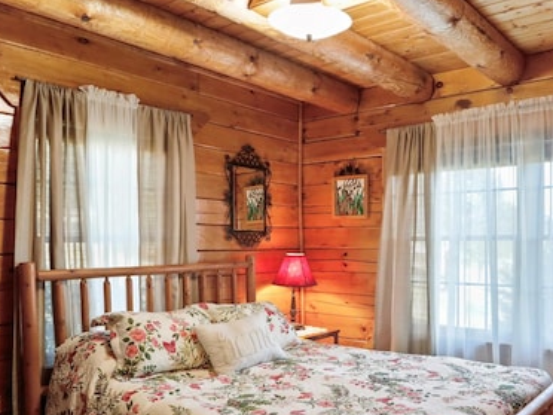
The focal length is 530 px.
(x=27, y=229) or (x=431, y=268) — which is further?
(x=431, y=268)

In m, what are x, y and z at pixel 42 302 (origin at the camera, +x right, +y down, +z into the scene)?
(-1.13, 0.47, 2.62)

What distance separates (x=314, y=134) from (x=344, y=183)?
1.68ft

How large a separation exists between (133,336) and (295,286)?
1520mm

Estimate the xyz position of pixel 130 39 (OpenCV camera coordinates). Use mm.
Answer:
(-732, -842, 2782)

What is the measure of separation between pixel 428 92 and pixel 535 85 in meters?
0.70

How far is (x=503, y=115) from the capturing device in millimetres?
3329

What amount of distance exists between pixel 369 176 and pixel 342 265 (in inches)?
28.6

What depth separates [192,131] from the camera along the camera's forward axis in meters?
3.50

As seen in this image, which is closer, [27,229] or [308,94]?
[27,229]

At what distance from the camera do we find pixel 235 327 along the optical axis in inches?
104

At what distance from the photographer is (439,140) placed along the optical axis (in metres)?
3.58

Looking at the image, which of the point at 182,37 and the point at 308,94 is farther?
the point at 308,94

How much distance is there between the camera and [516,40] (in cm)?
313

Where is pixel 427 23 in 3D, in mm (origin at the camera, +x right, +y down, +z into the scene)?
(706, -851, 2463)

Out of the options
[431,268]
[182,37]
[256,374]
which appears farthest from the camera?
[431,268]

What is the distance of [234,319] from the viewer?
111 inches

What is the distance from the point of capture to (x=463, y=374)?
7.68ft

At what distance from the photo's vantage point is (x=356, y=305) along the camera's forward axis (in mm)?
4000

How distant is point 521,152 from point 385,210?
0.99 metres

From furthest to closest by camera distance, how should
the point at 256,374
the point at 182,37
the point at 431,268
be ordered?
the point at 431,268 > the point at 182,37 > the point at 256,374

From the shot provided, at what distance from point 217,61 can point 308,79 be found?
2.58 feet

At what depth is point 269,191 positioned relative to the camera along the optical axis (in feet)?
13.3
